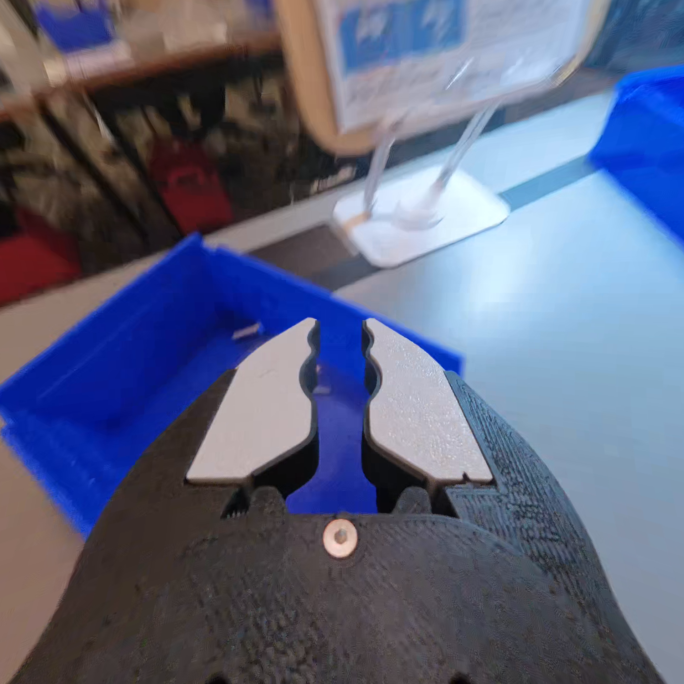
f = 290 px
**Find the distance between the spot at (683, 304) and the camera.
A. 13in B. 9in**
A.

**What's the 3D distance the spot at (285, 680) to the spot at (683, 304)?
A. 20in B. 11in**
A.

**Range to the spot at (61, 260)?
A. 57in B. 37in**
A.

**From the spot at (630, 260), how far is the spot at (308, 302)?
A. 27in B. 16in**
B.

